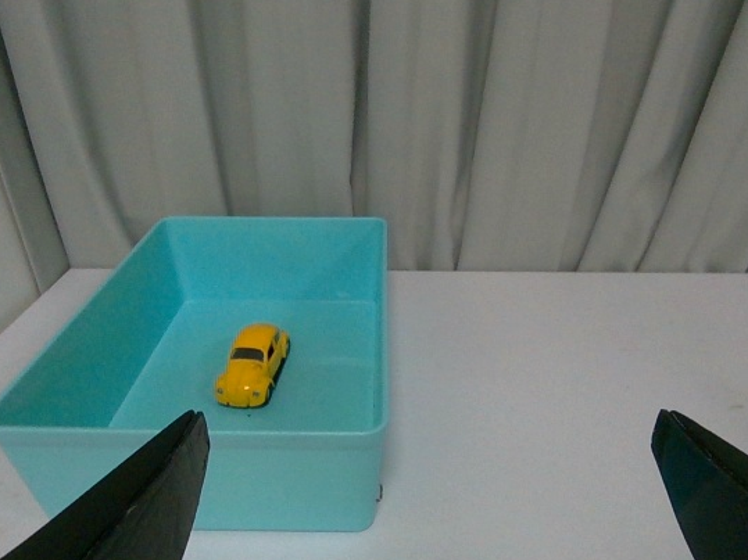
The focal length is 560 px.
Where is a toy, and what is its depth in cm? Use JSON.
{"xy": [260, 347], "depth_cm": 46.9}
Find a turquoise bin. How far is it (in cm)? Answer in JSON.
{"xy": [138, 359], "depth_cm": 50.7}
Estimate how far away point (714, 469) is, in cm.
8.5
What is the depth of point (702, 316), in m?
0.623
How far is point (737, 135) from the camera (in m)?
0.571
